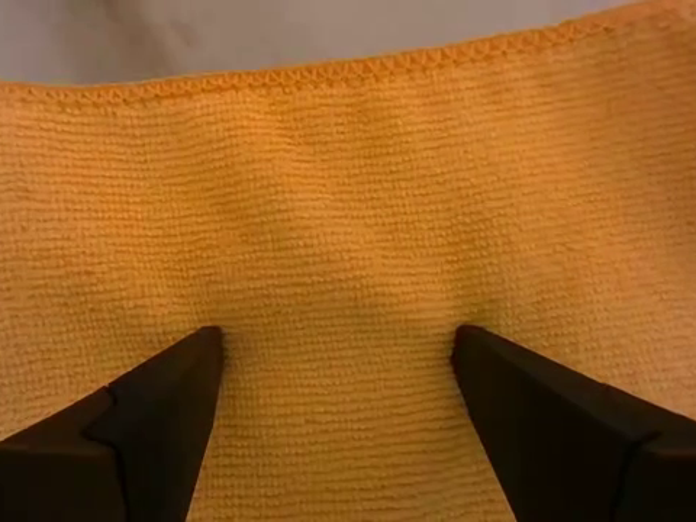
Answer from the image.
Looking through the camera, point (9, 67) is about 11 cm away.
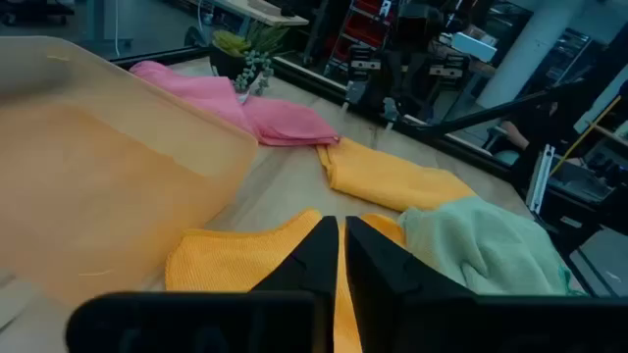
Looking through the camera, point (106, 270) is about 20 cm away.
